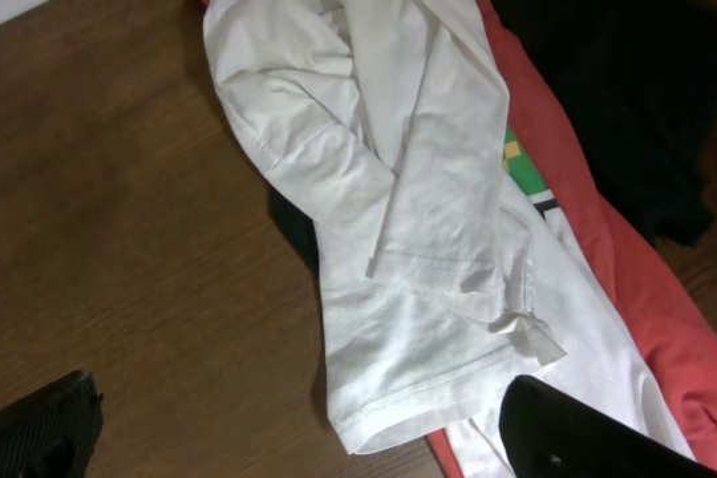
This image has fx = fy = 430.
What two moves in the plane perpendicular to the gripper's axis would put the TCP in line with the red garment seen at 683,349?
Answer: right: 23.6 cm, then down: 10.2 cm
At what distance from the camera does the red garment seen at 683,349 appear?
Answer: about 26.4 cm
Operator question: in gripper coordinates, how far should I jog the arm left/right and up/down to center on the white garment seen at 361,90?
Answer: right: 3.7 cm, then up: 4.3 cm
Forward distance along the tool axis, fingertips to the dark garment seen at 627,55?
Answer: about 26.0 cm
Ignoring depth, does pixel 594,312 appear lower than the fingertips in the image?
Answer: no
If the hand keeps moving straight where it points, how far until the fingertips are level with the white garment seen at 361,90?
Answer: about 21.2 cm
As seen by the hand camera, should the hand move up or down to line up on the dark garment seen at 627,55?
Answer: up
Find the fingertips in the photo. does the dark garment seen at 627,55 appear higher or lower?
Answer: higher
